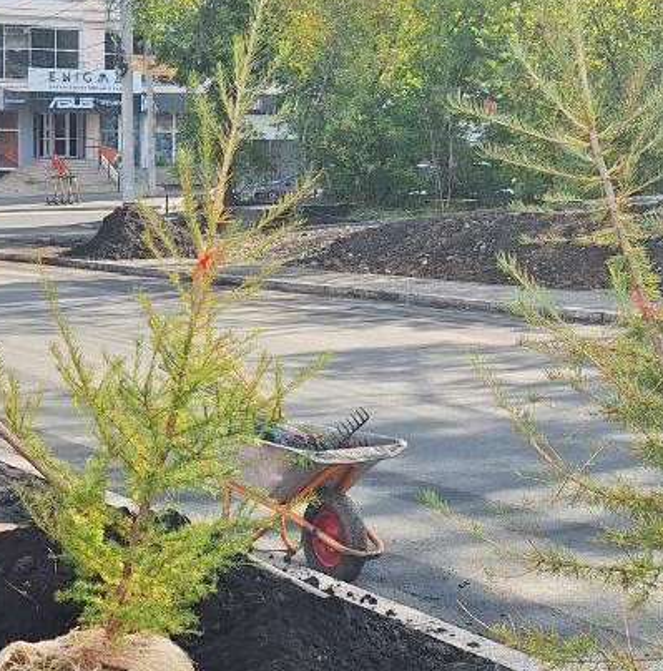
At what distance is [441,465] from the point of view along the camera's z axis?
8.29 meters

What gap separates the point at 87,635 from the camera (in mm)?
3770

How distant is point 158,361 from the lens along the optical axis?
3760 millimetres

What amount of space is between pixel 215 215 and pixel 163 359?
17.5 inches

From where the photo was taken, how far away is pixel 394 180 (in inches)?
1232

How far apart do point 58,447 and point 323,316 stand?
28.5 feet

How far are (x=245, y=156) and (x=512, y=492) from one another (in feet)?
78.7

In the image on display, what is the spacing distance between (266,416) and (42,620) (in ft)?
4.86

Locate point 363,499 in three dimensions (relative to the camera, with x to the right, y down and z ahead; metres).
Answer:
(0.18, 0.95, 7.52)

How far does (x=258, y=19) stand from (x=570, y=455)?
570 centimetres

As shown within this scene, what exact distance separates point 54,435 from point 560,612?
169 inches

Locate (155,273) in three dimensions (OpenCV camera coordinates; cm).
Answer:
(-311, -110, 2260)

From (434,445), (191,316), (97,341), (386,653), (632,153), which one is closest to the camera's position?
(632,153)

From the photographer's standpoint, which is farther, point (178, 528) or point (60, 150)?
point (60, 150)

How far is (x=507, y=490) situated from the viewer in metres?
7.68

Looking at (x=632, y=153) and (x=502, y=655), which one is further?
(x=502, y=655)

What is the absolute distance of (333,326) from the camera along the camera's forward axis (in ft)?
51.8

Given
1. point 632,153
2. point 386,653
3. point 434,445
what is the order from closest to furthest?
point 632,153 < point 386,653 < point 434,445

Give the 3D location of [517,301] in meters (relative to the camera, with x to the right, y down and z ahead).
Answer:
(0.42, -0.08, 3.02)

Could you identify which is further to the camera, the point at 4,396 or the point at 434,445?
the point at 434,445

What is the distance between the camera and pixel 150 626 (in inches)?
146

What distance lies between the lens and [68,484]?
3.84 m

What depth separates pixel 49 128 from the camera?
59.4 m
